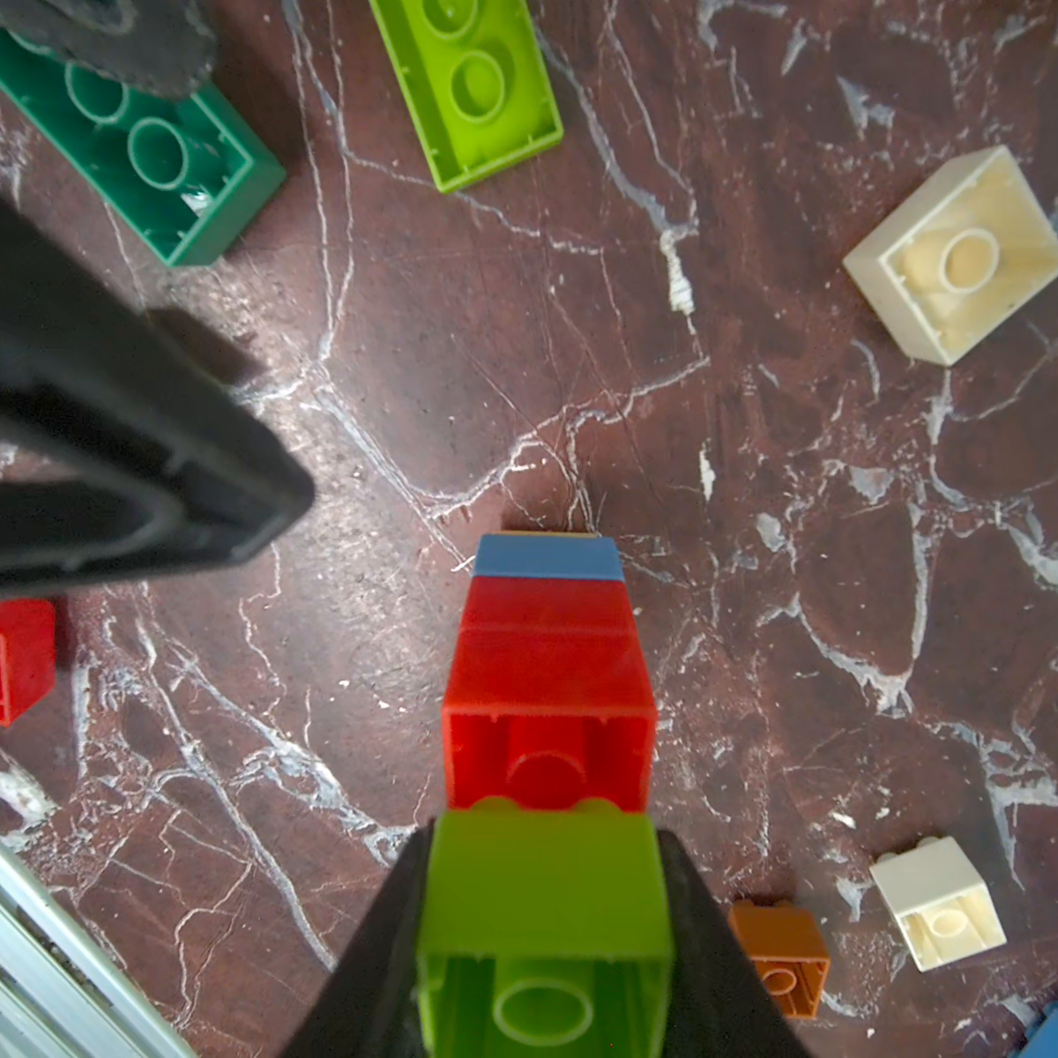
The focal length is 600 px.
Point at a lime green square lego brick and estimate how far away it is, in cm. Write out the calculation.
Position in the image: (545, 920)
Edge pixels: (419, 929), (670, 929)
Size in pixels = 670 - 419 = 251 px
Actual size ≈ 3.1 cm
Depth = focal length · actual size / size in pixels = 600 · 3.1 / 251 = 7.4 cm
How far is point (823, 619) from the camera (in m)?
0.196
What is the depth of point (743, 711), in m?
0.209
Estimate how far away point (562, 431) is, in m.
0.175
